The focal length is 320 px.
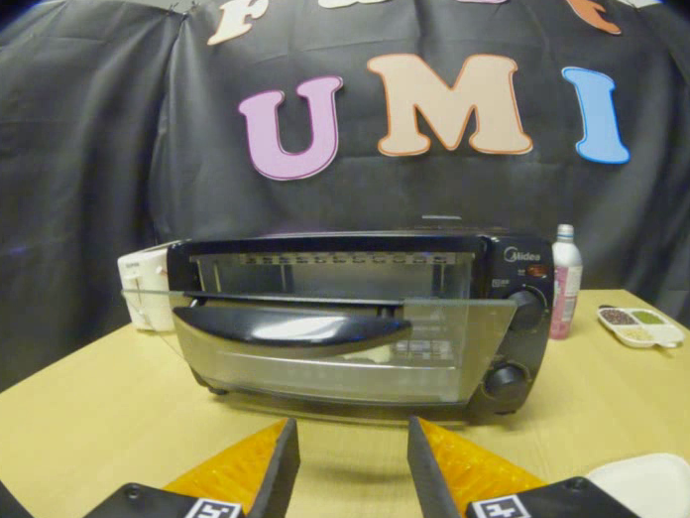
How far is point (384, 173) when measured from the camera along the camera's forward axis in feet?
2.261

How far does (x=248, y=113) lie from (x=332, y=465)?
876 mm

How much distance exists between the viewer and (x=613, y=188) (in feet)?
1.799

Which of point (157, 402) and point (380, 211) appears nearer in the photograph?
point (157, 402)

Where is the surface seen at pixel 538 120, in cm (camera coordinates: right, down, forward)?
(41.7, -36.9, 56.4)

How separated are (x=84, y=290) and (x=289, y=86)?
82.3 cm

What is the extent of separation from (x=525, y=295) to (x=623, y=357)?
1.037 feet

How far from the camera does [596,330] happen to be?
407mm

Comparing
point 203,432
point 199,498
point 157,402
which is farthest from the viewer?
point 157,402

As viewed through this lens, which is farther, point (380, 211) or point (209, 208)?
point (209, 208)

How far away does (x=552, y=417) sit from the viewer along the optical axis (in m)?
0.247

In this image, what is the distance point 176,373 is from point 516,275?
1.398 ft

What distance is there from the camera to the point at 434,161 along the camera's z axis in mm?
653

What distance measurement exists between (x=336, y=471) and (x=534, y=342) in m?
0.208

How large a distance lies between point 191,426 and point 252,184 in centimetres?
67.7

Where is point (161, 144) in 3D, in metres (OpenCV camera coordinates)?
(-0.564, -0.423, 0.829)

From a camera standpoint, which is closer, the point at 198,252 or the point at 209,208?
the point at 198,252

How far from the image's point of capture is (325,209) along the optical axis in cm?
75.0

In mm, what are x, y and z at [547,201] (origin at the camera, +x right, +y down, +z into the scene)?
(441, -159, 608)

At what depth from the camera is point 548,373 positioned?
12.78 inches

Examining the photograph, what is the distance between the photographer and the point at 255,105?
0.747 meters

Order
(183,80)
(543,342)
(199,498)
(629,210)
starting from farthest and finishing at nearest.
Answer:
(183,80) > (629,210) > (543,342) > (199,498)

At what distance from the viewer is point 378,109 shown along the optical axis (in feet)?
2.142
